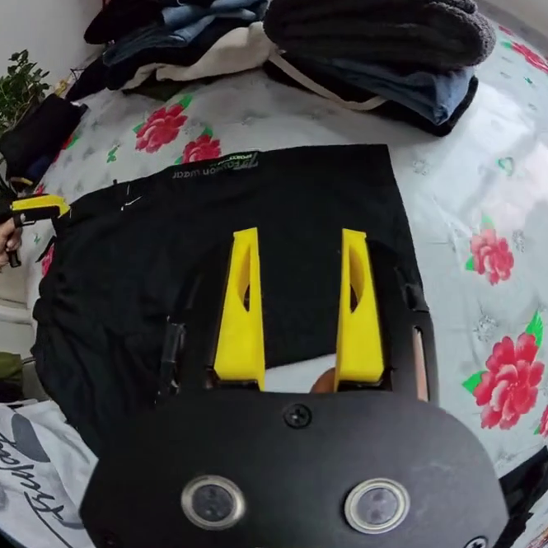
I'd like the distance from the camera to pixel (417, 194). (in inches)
approximately 12.5 inches
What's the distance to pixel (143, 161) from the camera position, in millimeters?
approximately 460 millimeters
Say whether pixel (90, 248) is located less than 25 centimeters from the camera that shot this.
no
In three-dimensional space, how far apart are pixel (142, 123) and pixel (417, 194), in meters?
approximately 0.703 meters
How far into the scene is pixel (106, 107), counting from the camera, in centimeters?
approximately 59.2 centimeters
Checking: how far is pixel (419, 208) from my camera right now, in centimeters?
approximately 31.3 centimeters
